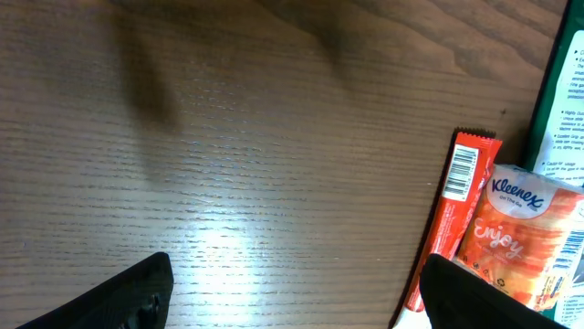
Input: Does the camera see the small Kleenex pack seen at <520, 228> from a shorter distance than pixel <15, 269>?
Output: no
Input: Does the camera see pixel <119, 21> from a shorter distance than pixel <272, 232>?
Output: yes
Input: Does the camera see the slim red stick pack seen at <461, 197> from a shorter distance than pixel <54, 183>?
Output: no
